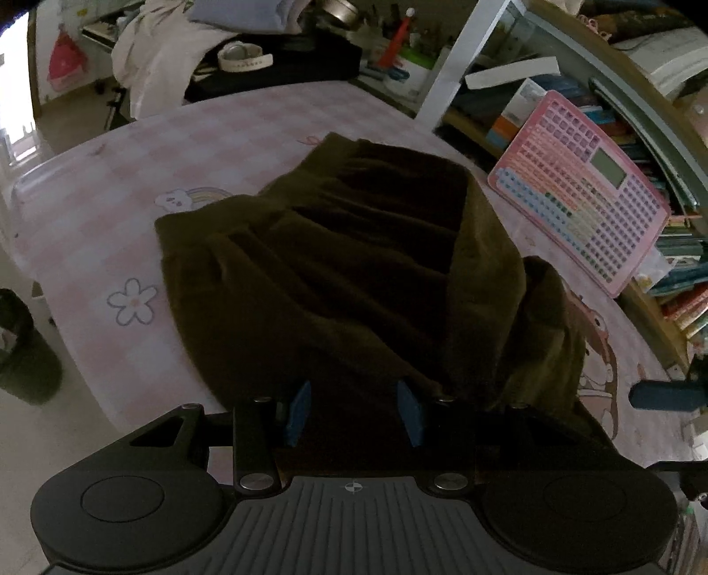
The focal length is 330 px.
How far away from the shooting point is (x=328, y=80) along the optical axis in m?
0.511

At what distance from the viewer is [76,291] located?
17.4 cm

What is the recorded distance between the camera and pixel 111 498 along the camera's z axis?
4.4 centimetres

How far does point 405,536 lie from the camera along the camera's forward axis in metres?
0.045

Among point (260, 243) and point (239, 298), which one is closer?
point (239, 298)

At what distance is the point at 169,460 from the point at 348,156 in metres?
0.318

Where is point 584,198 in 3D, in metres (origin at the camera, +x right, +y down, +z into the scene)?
(0.370, -0.172, 0.420)

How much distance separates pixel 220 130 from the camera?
32.1 centimetres

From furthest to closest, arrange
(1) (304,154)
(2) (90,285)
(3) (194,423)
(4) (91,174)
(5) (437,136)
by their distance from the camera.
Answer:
(5) (437,136)
(1) (304,154)
(4) (91,174)
(2) (90,285)
(3) (194,423)

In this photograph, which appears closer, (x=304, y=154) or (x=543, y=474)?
(x=543, y=474)

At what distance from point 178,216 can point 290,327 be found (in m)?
0.132

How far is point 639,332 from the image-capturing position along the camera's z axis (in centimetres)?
47.4

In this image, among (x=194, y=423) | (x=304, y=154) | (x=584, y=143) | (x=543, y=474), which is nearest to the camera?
(x=543, y=474)

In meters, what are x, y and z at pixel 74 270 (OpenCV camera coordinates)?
(-0.211, -0.026, 0.180)

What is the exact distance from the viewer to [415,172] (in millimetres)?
308

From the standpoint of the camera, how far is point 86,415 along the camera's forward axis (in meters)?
0.141

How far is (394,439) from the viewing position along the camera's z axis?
176 millimetres

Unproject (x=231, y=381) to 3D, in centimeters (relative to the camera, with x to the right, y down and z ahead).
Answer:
(-7.1, 4.4, 17.6)

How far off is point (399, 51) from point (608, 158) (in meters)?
0.432

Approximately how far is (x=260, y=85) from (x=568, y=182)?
1.651ft

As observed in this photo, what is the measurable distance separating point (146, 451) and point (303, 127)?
413 millimetres

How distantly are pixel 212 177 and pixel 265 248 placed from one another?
0.124 meters
